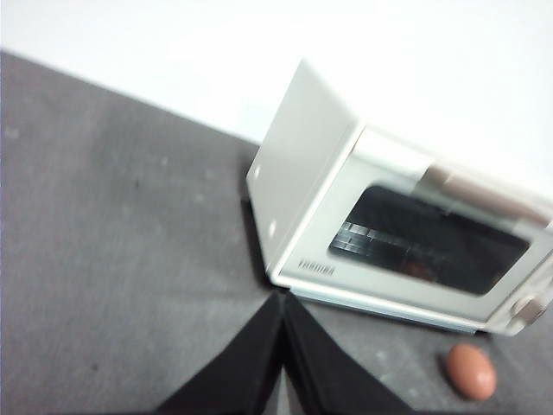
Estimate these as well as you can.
- Could you figure out which of pixel 43,85 and pixel 475,220 is farther away?
- Pixel 43,85
- Give me the range from the camera to pixel 88,40. Report lengths in mm.
- Approximately 641mm
- Find the depth of pixel 530,226. Report lengths in mm.
- Approximately 412mm
